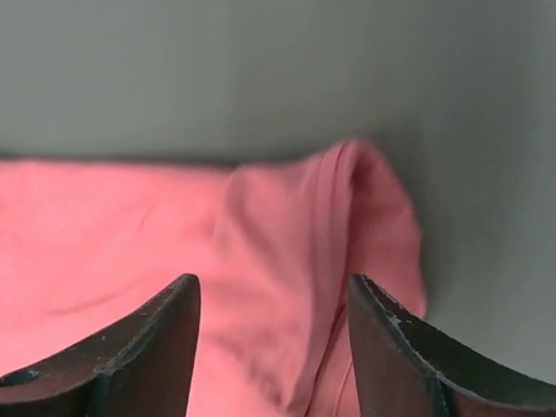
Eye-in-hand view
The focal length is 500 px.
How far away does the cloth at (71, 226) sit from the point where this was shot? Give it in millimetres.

roughly 237 millimetres

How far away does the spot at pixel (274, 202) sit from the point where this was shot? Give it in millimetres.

roughly 179 millimetres

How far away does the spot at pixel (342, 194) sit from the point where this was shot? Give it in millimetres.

roughly 161 millimetres

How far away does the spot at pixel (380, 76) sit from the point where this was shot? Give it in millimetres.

roughly 167 millimetres

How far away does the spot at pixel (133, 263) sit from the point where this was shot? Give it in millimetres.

roughly 222 millimetres

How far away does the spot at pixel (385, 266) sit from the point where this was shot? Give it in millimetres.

roughly 168 millimetres

